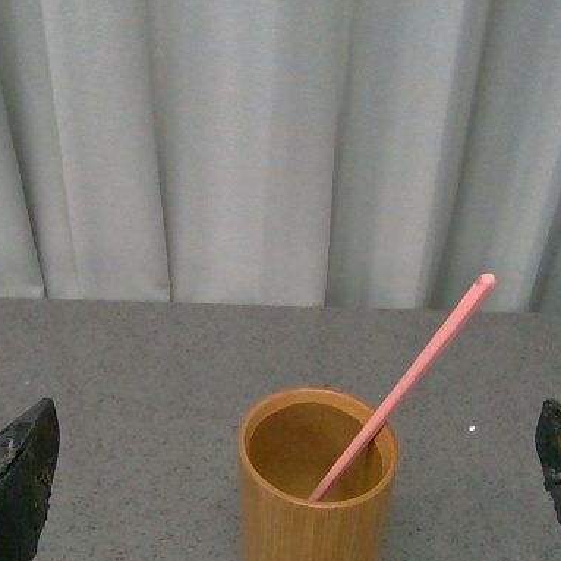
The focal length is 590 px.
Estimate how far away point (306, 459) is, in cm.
35.3
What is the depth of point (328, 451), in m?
0.35
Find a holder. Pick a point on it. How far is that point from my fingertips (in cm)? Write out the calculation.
Where the fingertips would meet: at (283, 415), depth ≈ 10.0 cm
Holder: at (317, 509), depth ≈ 27.0 cm
Forward = object depth - fingertip depth = 27.0 - 10.0 = 17.0 cm
Right of the fingertips ≈ 2.9 cm
Down from the fingertips ≈ 8.2 cm
Total distance = sqrt(forward^2 + right^2 + down^2) = sqrt(17.0^2 + 2.9^2 + 8.2^2) = 19.1 cm
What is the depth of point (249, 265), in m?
0.62
